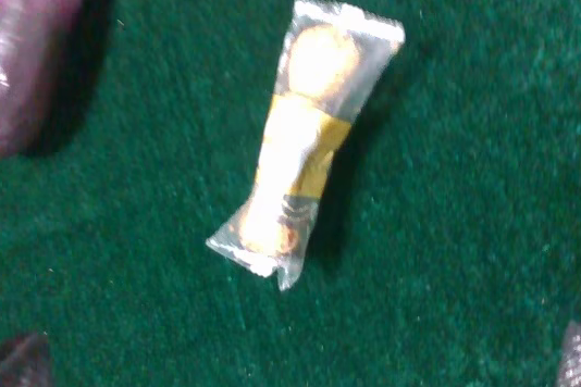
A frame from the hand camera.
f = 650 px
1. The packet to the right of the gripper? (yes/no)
yes
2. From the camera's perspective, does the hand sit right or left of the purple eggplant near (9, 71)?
right
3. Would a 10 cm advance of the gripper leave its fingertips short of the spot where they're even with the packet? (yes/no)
yes
